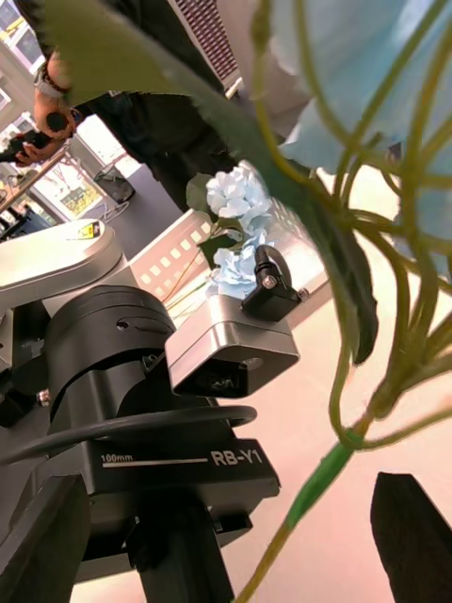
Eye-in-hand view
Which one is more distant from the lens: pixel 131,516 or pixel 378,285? Pixel 378,285
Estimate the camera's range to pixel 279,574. Roughly 34.8 cm
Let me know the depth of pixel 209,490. Roughly 17.3 cm
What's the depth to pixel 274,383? Roughly 48.7 cm
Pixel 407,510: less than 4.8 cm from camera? Nope
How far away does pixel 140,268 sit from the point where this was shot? Roughly 70.1 cm
